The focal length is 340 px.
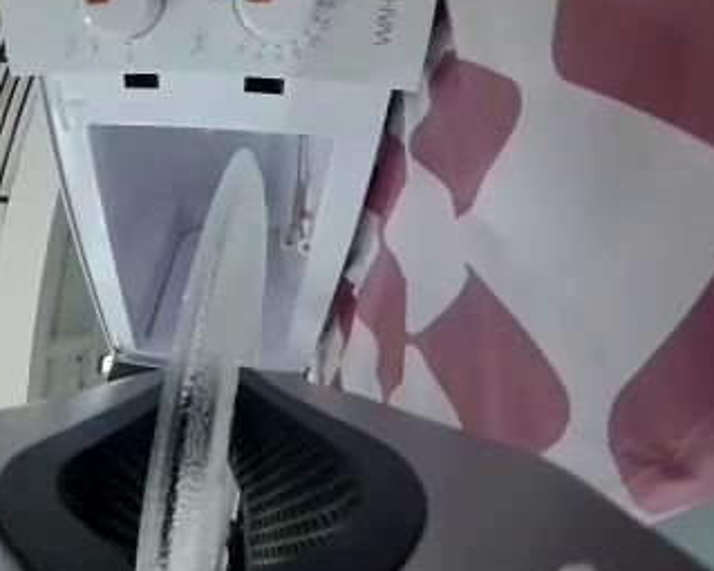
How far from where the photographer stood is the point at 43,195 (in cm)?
172.0

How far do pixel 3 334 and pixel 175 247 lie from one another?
2.634 meters

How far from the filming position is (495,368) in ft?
0.477

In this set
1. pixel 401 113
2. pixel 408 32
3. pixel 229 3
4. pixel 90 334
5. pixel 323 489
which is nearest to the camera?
pixel 323 489

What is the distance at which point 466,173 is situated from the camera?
0.160m

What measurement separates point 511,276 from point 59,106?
0.269 metres

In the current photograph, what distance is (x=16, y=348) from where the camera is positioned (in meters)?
1.717

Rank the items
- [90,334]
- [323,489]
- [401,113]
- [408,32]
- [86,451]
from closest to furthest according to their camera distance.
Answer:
[86,451]
[323,489]
[408,32]
[401,113]
[90,334]

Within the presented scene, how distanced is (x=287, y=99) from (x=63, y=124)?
0.156 meters

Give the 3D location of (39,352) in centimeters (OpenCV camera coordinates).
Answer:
(-240.8, 68.1, 192.7)

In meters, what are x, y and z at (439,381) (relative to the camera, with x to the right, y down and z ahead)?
(0.043, 0.048, 0.181)

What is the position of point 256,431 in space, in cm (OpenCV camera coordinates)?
(-2.8, 4.5, 9.9)

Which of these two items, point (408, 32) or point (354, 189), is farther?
point (354, 189)

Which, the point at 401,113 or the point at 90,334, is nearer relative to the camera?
the point at 401,113

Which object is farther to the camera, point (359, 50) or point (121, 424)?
point (359, 50)

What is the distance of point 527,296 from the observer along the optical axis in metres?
0.130

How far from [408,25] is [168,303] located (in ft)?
1.321

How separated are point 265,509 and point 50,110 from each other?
0.253m

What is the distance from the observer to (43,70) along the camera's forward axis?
10.4 cm

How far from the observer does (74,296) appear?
2.619 m

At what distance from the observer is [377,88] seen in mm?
196

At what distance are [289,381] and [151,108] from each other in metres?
0.185

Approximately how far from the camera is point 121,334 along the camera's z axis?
29.8 centimetres
